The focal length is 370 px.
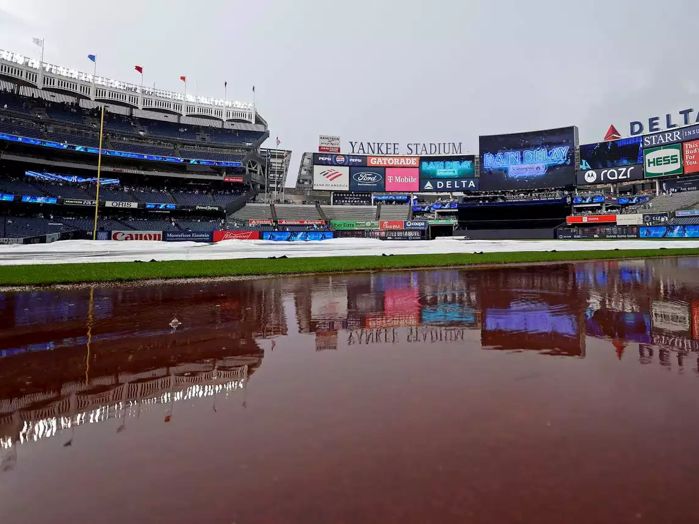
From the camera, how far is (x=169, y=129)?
6026 centimetres

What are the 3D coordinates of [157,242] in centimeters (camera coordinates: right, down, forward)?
(-1592, -158, 3120)

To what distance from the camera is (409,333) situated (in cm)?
539

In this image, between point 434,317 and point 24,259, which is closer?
point 434,317

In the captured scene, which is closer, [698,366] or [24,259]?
[698,366]

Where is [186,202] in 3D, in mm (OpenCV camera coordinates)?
(-23890, -8775, 55017)

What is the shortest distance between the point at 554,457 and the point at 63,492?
9.21 ft

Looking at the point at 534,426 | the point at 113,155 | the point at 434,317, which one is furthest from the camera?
the point at 113,155

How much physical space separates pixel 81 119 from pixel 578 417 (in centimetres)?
6700

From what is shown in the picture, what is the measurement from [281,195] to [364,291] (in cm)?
6023

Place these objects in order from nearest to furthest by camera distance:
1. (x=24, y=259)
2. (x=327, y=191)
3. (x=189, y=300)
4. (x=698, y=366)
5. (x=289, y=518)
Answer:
(x=289, y=518) → (x=698, y=366) → (x=189, y=300) → (x=24, y=259) → (x=327, y=191)

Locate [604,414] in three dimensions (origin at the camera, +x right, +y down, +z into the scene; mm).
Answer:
(1939, 1157, 2721)

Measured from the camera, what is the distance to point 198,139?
61901mm

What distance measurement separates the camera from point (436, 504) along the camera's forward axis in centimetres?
185

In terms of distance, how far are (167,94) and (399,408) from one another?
7120cm

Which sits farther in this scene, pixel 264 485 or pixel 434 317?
pixel 434 317

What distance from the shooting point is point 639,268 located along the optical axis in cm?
1456

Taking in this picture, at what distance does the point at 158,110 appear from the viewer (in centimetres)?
6001

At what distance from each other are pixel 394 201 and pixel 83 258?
174 ft

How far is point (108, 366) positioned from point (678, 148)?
6755cm

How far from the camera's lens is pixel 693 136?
4790 cm

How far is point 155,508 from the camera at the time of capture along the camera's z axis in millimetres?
1913

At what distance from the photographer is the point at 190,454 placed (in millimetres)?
2395
